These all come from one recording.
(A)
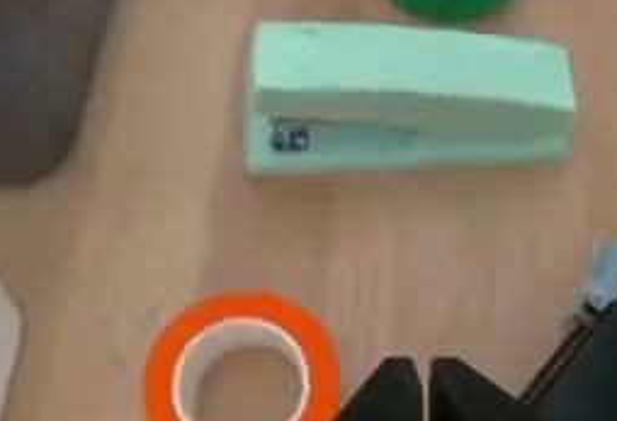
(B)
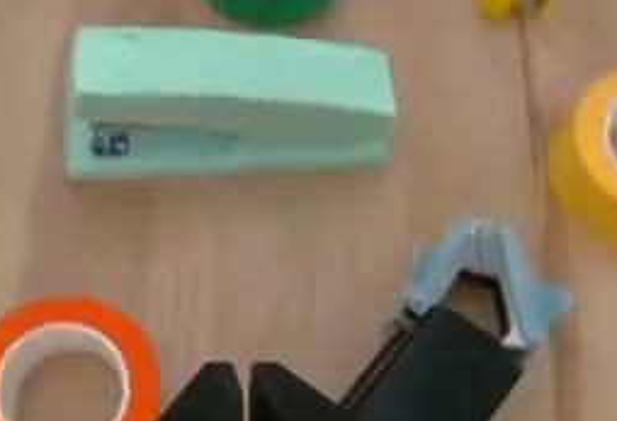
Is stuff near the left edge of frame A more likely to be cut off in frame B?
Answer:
yes
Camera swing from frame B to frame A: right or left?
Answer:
left
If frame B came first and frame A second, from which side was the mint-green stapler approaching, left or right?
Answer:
left
